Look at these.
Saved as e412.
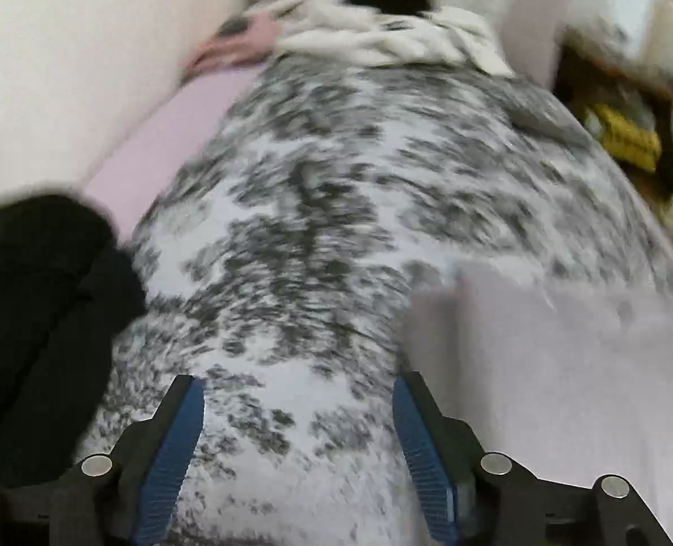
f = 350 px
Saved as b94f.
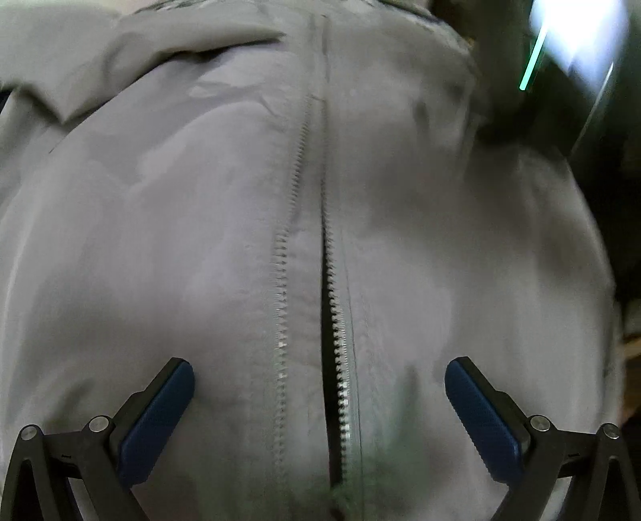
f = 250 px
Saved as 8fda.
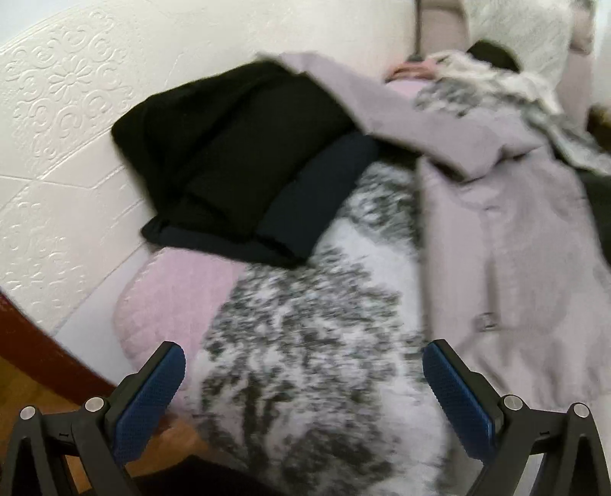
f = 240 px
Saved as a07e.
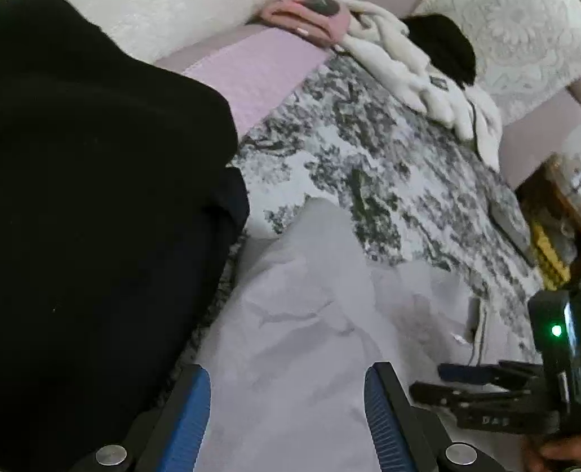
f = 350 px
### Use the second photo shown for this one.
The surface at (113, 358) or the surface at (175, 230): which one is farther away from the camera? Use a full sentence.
Looking at the surface at (113, 358) and the surface at (175, 230), the one further back is the surface at (175, 230).

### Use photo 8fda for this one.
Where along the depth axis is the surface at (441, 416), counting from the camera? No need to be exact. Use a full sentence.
The depth of the surface at (441, 416) is 12 centimetres.

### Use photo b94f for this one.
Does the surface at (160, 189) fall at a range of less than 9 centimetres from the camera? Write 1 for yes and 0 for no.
0

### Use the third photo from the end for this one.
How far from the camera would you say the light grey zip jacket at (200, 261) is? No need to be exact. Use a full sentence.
The depth at the light grey zip jacket at (200, 261) is 13 centimetres.

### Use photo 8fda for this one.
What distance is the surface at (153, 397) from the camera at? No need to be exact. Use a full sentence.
From where the picture was taken, the surface at (153, 397) is about 7 centimetres away.

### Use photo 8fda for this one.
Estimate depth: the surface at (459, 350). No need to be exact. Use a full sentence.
The surface at (459, 350) appears at a camera distance of 15 centimetres.

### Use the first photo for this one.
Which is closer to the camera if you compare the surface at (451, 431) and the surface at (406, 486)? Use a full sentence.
Between the surface at (451, 431) and the surface at (406, 486), the one closer to the camera is the surface at (451, 431).

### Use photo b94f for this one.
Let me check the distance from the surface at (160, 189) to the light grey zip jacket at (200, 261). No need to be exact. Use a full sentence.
The distance separating the surface at (160, 189) and the light grey zip jacket at (200, 261) is roughly 7 centimetres.

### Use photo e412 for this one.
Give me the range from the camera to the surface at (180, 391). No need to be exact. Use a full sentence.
The camera sees the surface at (180, 391) at a depth of 10 centimetres.

